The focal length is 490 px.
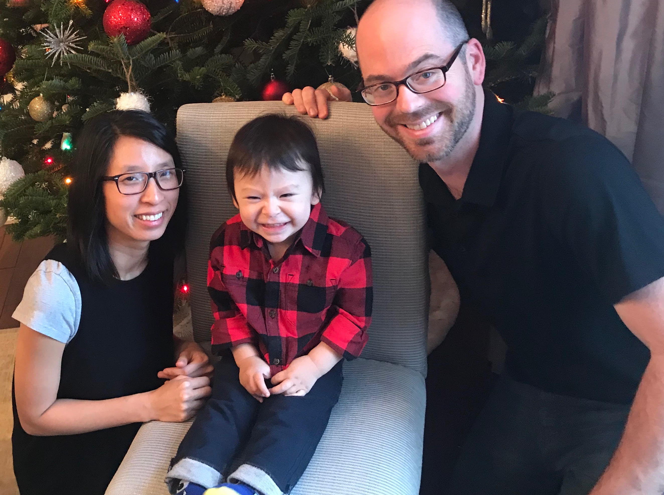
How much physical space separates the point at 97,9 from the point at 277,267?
95cm

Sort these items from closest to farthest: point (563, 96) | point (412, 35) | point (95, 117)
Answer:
point (412, 35)
point (95, 117)
point (563, 96)

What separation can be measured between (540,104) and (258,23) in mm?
827

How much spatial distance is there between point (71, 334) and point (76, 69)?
2.63 feet

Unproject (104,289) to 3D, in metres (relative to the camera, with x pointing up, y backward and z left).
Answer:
(-0.09, -1.07, 0.50)

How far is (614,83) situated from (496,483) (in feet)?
3.18

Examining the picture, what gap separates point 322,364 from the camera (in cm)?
104

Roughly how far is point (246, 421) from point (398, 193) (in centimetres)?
58

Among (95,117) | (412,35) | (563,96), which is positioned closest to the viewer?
(412,35)

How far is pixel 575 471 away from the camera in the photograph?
3.45 ft

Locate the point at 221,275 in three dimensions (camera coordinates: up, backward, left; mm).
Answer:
(-63, -1097, 248)

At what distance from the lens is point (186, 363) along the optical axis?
114 centimetres

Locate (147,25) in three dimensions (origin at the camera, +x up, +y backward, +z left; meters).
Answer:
(0.57, -1.25, 0.47)

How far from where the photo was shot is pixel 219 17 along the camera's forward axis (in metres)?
1.38

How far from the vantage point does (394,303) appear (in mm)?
1170

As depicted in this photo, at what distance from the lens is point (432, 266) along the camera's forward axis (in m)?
1.63

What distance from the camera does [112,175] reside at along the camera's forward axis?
998 millimetres

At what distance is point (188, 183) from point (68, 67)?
20.4 inches

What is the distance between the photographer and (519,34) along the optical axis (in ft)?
4.70

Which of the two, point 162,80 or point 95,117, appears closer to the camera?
point 95,117

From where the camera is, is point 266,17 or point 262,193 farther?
point 266,17

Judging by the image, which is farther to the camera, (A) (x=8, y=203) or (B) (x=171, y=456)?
(A) (x=8, y=203)

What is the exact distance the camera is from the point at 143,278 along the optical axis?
45.7 inches
